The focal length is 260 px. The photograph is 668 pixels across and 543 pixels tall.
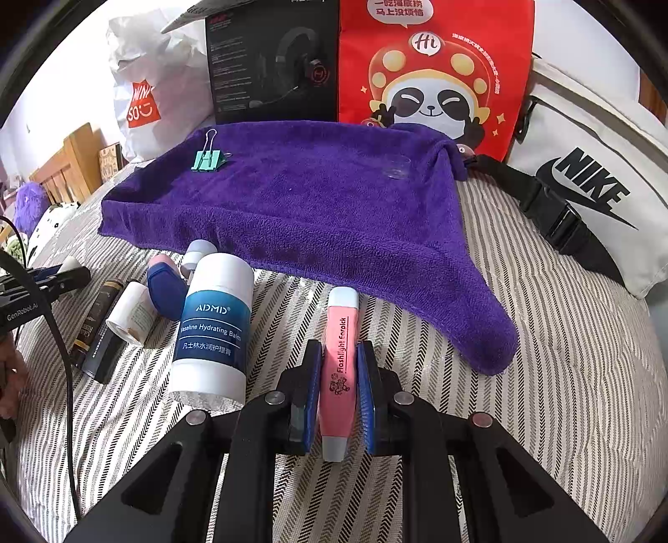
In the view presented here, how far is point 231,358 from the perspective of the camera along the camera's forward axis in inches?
3.81

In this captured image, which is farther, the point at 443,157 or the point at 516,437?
the point at 443,157

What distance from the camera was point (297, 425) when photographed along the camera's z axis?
0.066 metres

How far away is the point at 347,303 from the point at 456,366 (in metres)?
0.067

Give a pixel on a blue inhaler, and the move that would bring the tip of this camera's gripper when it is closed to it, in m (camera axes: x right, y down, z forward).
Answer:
(165, 290), offset (-0.097, -0.033, -0.011)

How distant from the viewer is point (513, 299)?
0.149 m

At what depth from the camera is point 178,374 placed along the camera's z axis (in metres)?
0.083

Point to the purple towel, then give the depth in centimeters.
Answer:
(317, 196), 20.9 centimeters

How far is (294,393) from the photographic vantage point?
78mm

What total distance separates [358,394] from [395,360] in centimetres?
2.8

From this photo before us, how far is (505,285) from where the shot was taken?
15.8 cm

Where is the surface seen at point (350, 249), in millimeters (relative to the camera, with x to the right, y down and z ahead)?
(5, -17, 128)

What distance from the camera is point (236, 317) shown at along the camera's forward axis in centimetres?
10.9

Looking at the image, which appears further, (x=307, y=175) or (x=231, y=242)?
(x=307, y=175)

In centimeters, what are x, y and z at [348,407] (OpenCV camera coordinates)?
(0.4, 5.2, 10.0)

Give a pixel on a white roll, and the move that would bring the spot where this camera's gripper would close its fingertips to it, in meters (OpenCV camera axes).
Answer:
(130, 313), offset (-0.120, -0.020, -0.020)

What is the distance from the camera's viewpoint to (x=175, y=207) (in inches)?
5.90

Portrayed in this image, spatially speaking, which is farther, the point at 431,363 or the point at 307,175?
the point at 307,175

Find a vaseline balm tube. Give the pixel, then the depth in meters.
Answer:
[215, 330], 0.099 meters

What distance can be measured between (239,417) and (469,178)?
31.9 centimetres

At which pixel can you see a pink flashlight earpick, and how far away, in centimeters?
(340,368), 10.9 centimeters

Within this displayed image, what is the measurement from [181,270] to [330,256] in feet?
0.311
